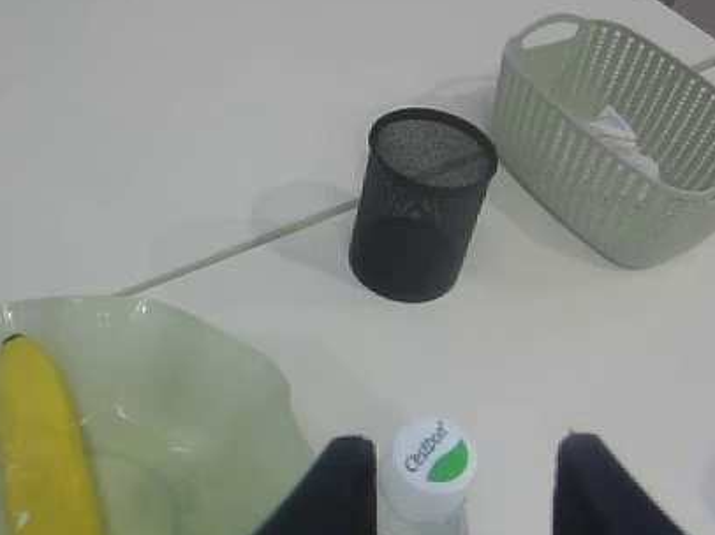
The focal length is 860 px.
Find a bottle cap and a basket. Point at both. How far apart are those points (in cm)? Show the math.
Bottle cap: at (427, 476), depth ≈ 28.9 cm
Basket: at (714, 150), depth ≈ 71.3 cm
Offset in the image plane ≈ 28.0 cm
Depth offset = 71.3 − 28.9 = 42.4 cm
Distance = √(offset in the image plane² + depth offset²) = √(28.0² + 42.4²) = 50.8 cm
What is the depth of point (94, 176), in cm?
60.7
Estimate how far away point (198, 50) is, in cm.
74.0
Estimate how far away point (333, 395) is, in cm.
52.1
